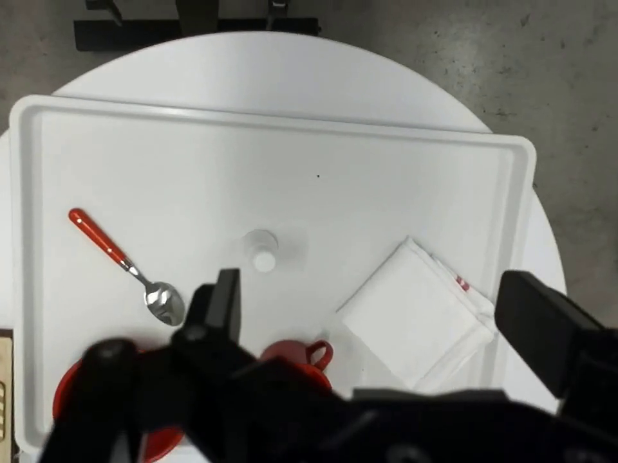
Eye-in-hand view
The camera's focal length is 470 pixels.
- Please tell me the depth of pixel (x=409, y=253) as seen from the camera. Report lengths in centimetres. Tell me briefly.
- Depth: 63.4 centimeters.
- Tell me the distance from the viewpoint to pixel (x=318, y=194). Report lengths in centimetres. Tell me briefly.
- Somewhere near 61.6 centimeters.
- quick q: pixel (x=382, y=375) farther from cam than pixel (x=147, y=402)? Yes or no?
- Yes.
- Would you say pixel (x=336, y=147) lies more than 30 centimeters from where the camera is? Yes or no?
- Yes.
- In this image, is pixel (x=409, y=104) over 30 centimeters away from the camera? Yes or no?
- Yes.
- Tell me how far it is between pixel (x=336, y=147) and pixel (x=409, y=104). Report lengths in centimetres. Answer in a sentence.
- They're about 11.0 centimeters apart.
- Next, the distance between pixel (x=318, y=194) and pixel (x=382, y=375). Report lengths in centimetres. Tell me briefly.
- Around 27.2 centimeters, point to point.
